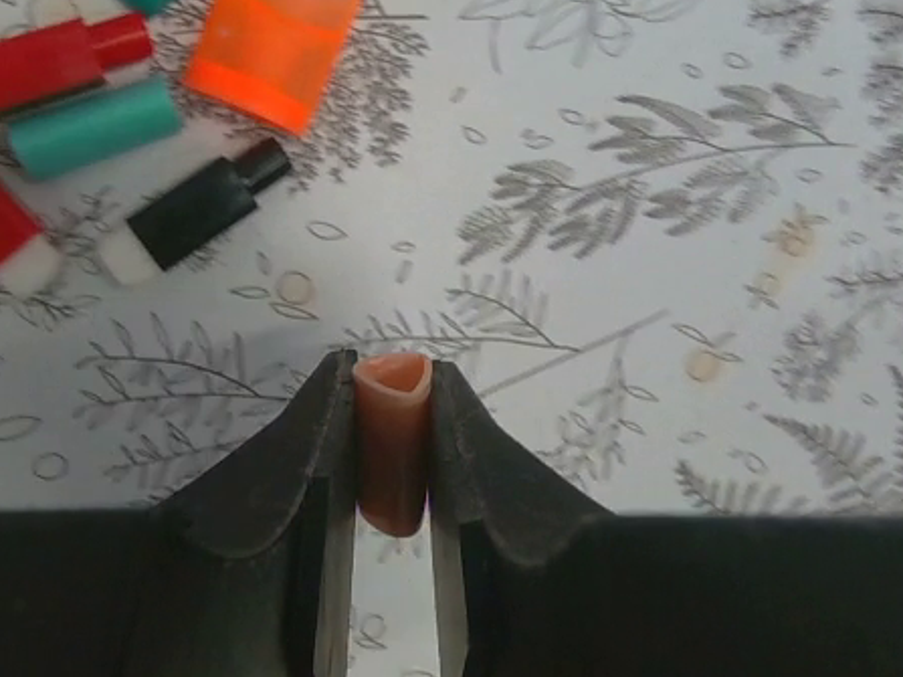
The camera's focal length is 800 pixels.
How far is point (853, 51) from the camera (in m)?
0.205
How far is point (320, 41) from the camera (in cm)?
15.4
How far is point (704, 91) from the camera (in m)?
0.194
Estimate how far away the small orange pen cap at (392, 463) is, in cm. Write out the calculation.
True size ≈ 3.0 cm
Edges: (392, 354), (392, 536)
Apparent size = 536 − 354 = 182 px
Depth = focal length × true size / apparent size = 800 × 3.0 / 182 = 13.2 cm
